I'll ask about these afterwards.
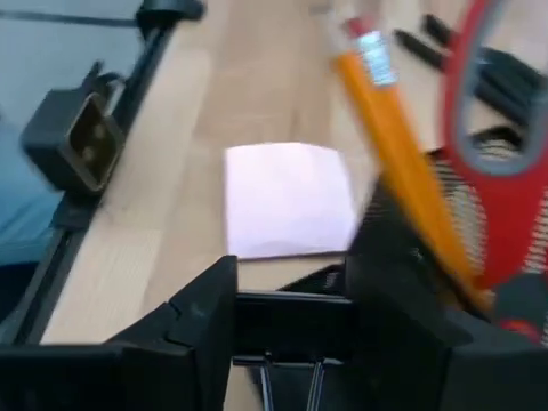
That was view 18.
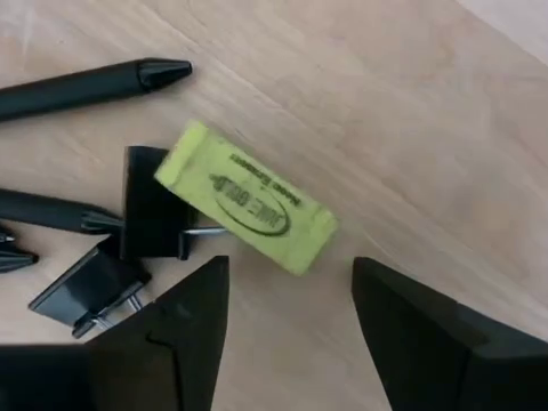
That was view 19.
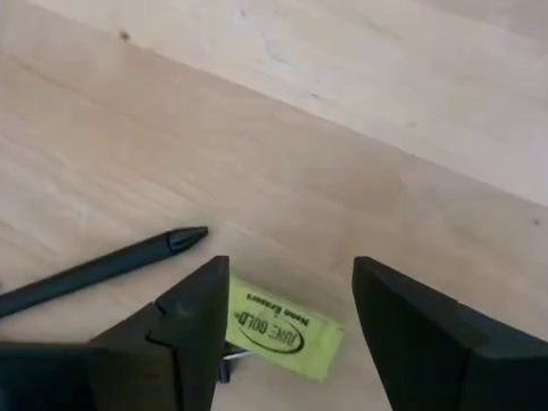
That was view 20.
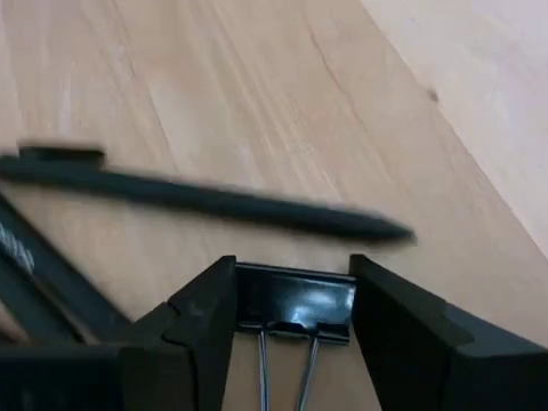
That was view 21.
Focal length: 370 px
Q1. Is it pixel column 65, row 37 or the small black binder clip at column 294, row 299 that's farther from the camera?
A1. pixel column 65, row 37

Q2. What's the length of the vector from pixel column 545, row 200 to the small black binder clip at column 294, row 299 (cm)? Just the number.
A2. 8.2

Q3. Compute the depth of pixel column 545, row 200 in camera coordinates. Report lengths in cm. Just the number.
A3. 11.4

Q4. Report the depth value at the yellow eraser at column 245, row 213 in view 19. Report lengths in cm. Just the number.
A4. 10.1

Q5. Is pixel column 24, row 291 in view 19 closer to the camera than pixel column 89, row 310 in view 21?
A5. no

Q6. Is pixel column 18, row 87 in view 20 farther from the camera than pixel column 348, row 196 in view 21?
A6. yes

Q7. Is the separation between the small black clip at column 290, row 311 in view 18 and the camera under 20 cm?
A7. yes

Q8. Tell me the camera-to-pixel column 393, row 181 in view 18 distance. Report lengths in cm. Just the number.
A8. 11.2

